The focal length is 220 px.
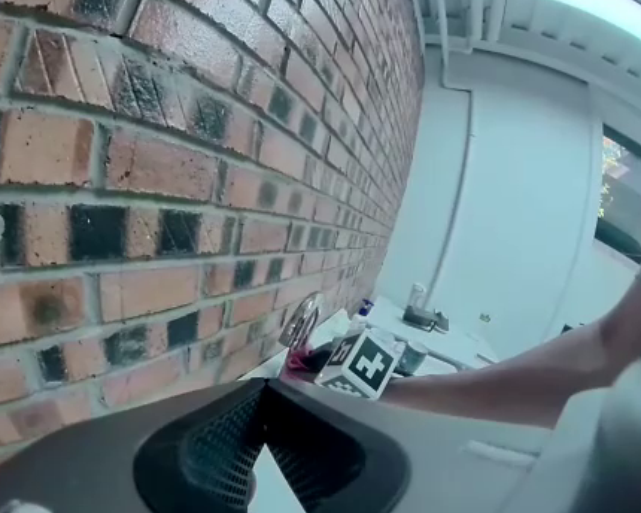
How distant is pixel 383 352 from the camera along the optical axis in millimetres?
278

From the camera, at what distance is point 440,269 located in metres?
1.529

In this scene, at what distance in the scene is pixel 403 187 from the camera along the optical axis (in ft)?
4.848

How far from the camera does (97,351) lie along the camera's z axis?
0.131 meters

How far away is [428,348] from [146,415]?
1249mm

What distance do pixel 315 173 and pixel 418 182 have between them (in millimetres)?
1381

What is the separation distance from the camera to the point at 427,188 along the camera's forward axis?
153.0 cm

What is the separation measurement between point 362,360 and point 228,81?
0.343 metres

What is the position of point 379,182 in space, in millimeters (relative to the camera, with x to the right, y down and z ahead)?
(227, -277, 859)

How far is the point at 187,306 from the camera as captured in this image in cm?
22.4

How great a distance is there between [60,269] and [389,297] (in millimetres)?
1735

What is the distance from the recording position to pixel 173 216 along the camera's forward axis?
18.0 cm

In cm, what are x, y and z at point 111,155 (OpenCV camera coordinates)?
(-14.7, -8.0, 11.3)

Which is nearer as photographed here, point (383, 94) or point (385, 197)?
point (383, 94)

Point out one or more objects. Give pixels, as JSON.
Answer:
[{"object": "strip light", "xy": [608, 5]}]

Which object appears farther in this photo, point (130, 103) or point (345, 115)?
point (345, 115)

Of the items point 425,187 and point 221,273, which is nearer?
point 221,273

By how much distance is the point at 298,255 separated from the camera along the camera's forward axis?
44.2cm
